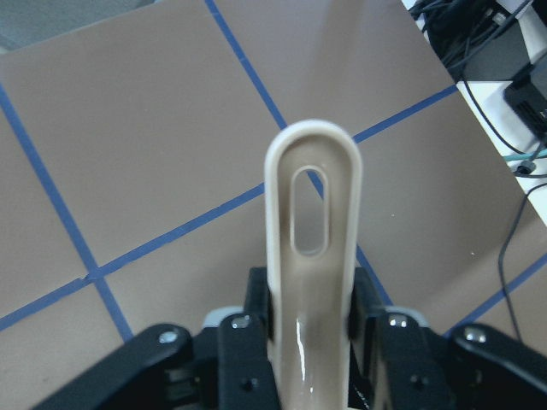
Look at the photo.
depth from camera for the point at 159,40 17.6 in
Tell me the distance from the viewpoint to the point at 220,239. 15.9 in
If I'm looking through this camera, how far away is the point at 209,23? 18.4 in
Estimate, in the real 3D scene, the distance from the point at 159,40 to the point at 220,239. 9.4 in
